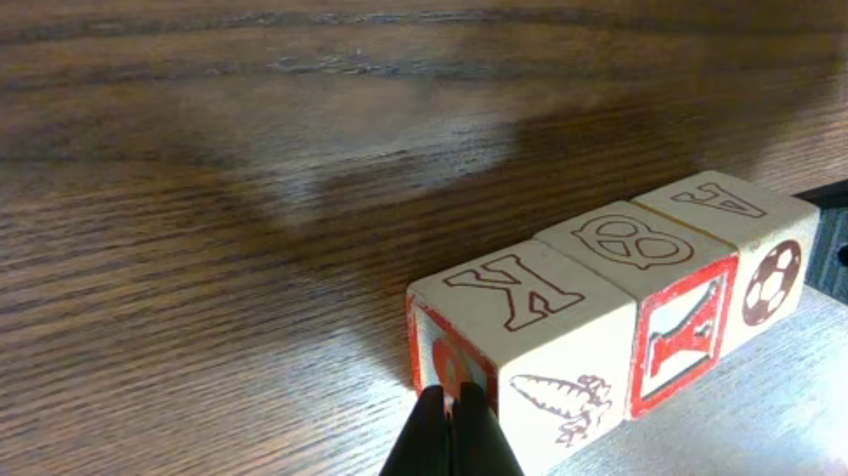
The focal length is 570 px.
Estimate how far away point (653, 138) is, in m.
0.13
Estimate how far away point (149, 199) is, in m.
0.08
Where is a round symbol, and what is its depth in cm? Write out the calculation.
Location: (775, 276)
Opposite edges: (750, 322), (795, 242)
Size in pixels = √((795 − 750)² + (322 − 242)²) = 92 px
Physical size ≈ 2.0 cm
Distance = focal length × physical size / size in pixels = 570 × 2.0 / 92 = 12.4 cm
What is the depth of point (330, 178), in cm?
9.1
